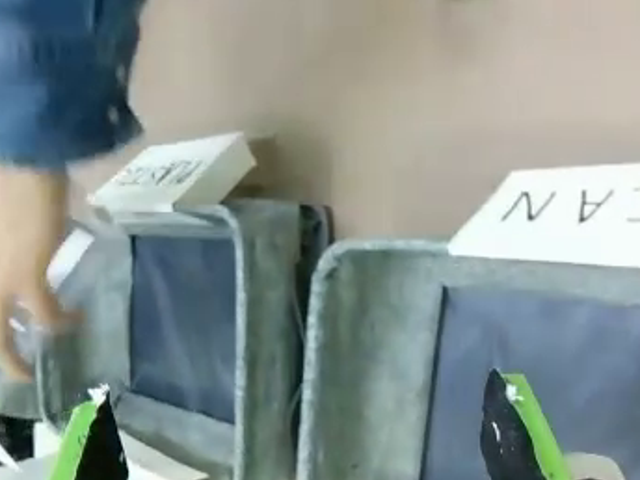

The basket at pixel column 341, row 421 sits 42 centimeters from the camera.
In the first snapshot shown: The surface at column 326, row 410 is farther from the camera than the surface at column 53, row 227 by 5 centimeters.
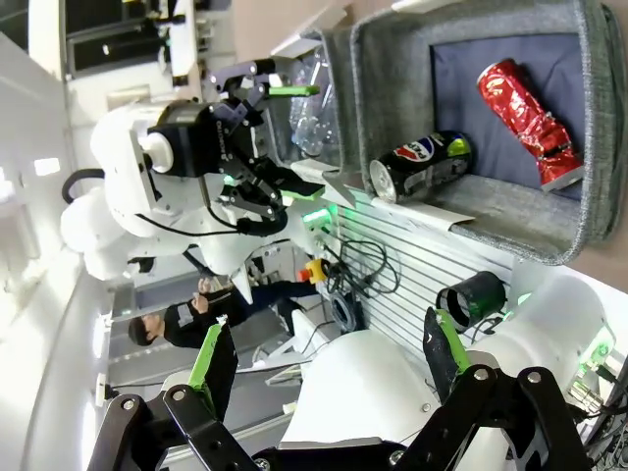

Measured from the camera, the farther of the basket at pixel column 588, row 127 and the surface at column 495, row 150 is the surface at column 495, row 150.
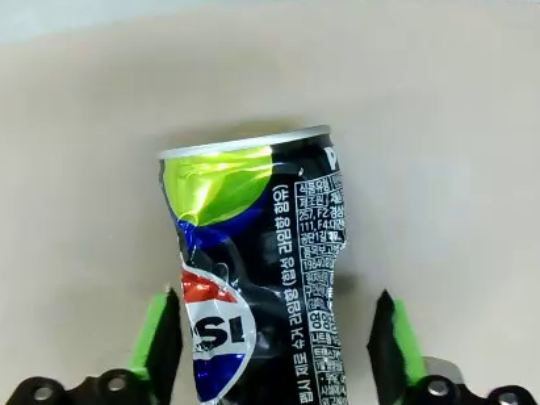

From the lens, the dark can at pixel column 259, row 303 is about 12 centimeters away.
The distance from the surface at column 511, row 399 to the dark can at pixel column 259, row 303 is 7 centimeters.
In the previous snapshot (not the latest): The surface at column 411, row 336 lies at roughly 81 centimeters from the camera.
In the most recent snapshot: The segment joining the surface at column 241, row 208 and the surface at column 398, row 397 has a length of 6 centimeters.
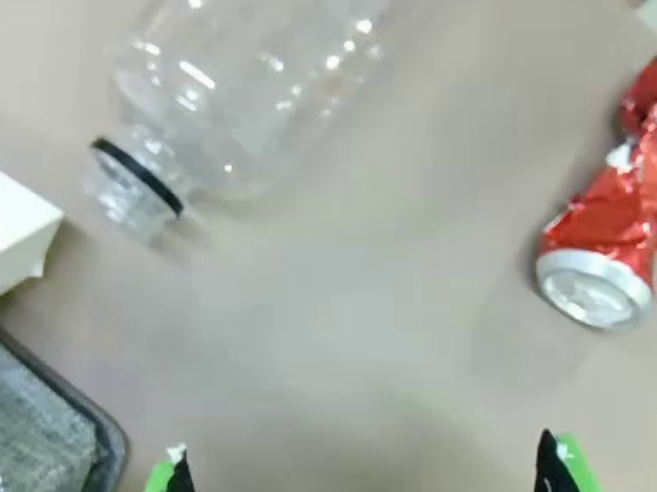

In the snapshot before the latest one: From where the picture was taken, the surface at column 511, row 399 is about 9 centimeters away.
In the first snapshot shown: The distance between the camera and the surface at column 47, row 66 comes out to 32 centimeters.
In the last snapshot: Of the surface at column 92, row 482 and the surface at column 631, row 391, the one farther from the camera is the surface at column 631, row 391.
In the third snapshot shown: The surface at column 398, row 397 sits 10 centimeters from the camera.
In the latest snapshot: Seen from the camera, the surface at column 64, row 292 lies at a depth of 22 centimeters.
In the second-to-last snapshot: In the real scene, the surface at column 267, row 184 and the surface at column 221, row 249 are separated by 2 centimeters, point to point.
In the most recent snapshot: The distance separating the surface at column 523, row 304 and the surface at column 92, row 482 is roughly 18 centimeters.
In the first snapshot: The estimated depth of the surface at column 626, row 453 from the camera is 37 centimeters.
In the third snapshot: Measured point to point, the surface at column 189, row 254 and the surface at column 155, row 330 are 2 centimeters apart.
